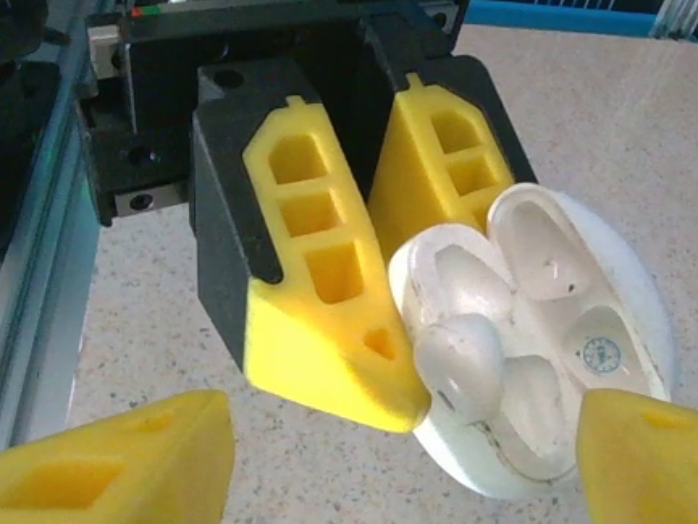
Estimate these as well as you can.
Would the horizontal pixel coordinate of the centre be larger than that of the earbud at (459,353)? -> No
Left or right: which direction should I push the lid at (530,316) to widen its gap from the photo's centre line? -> Right
